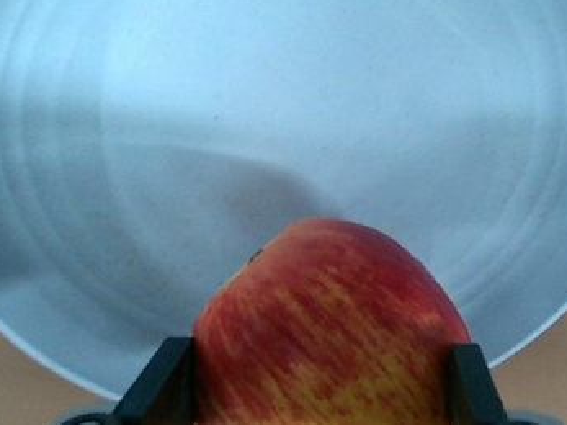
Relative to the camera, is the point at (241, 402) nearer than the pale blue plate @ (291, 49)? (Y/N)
Y
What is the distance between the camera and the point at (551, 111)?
The camera is separated from the point at (551, 111) by 18.4 cm.
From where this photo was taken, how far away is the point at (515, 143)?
The camera sees the point at (515, 143) at a depth of 19.2 cm.
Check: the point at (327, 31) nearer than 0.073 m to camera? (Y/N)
N
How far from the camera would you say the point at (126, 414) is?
The range from the camera to the point at (126, 414) is 13.0 cm.
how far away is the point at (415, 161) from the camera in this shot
The point at (415, 161) appears at a camera distance of 19.6 cm.
